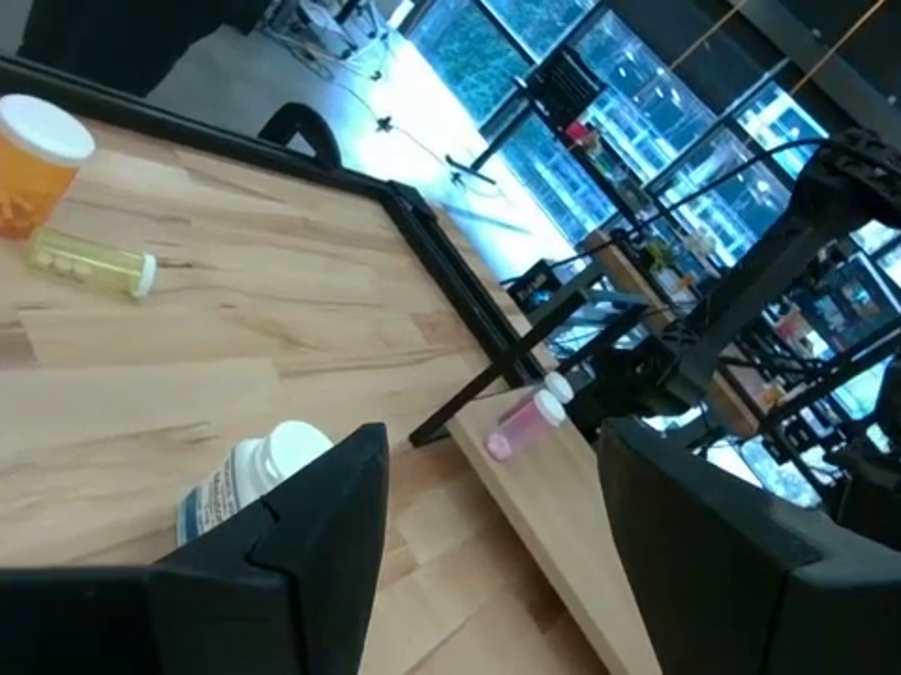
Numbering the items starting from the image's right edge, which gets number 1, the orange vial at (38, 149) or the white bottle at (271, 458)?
the white bottle
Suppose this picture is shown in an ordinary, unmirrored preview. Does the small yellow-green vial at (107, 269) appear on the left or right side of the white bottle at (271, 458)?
left
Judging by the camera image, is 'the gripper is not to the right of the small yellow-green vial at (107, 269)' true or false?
false
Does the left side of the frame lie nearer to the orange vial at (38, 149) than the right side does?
yes
